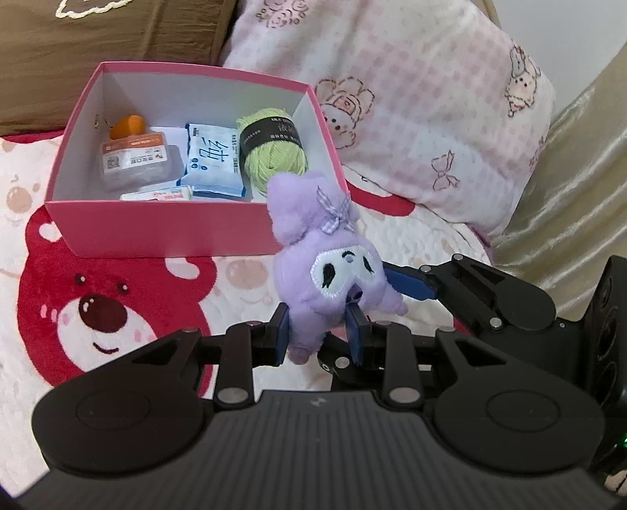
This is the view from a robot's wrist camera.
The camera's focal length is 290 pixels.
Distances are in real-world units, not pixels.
Point [337, 129] to point [354, 294], how far? -> 12.7 inches.
What's the distance between point [397, 252] and point [412, 323]? -> 4.4 inches.
depth of point [356, 68] -> 14.5 inches.
